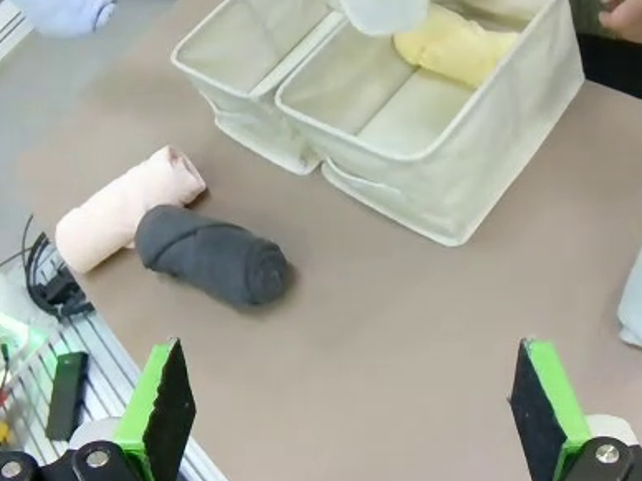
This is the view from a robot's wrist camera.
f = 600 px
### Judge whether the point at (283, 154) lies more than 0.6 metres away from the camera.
yep

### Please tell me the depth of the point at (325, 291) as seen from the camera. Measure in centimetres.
approximately 64.4 centimetres

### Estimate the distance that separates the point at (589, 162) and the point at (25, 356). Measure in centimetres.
approximately 94.4 centimetres

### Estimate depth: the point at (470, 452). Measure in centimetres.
approximately 49.6 centimetres

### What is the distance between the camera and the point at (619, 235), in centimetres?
approximately 53.6 centimetres

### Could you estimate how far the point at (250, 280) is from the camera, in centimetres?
approximately 61.3 centimetres

